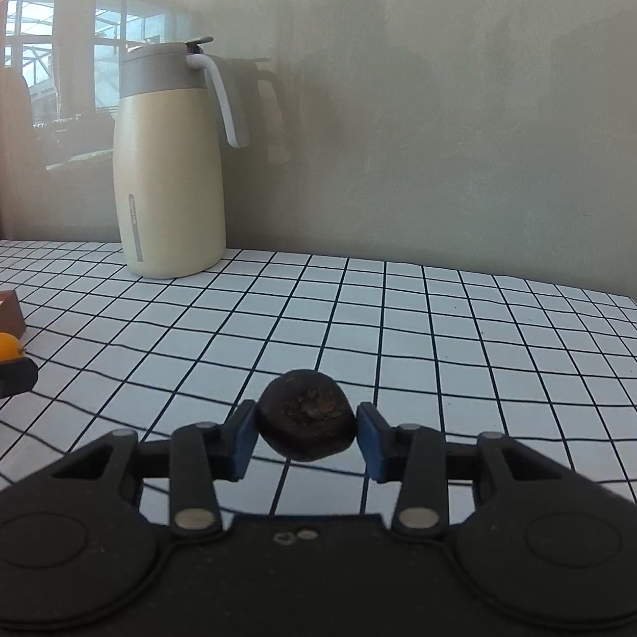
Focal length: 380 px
Question: Which would be the incorrect pick if the instruction was 'take the one on the right in this view', the cream thermos jug or the dark round fruit at column 305, row 416?
Answer: The cream thermos jug.

Question: Picture this frame reflected across its horizontal center line. On which side of the cream thermos jug, left or right, does the dark round fruit at column 305, row 416 land?
Answer: Right.

Question: To bring the camera into contact with one of the cream thermos jug or the dark round fruit at column 305, row 416, which needs more travel?
Answer: The cream thermos jug.

Question: Turn the image a quarter turn counterclockwise. Which of the cream thermos jug or the dark round fruit at column 305, row 416 would then be further right?
Answer: The dark round fruit.

Question: At a constant speed, which of the cream thermos jug or the dark round fruit at column 305, row 416 would the camera reach sooner if heading straight for it?
Answer: The dark round fruit.

